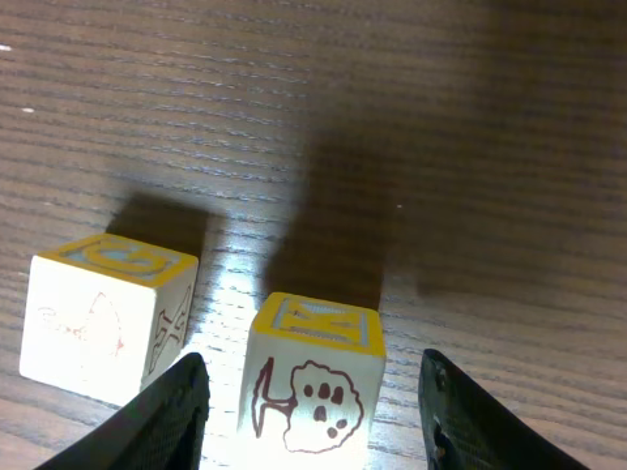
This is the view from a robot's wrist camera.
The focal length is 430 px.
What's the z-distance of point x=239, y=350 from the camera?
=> 12.4 cm from the camera.
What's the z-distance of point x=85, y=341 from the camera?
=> 9.6 cm from the camera.
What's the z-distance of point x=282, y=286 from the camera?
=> 12.0 cm from the camera.
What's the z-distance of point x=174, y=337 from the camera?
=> 11.3 cm from the camera.
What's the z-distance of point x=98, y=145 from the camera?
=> 11.6 cm from the camera.
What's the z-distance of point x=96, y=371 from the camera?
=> 9.7 cm from the camera.
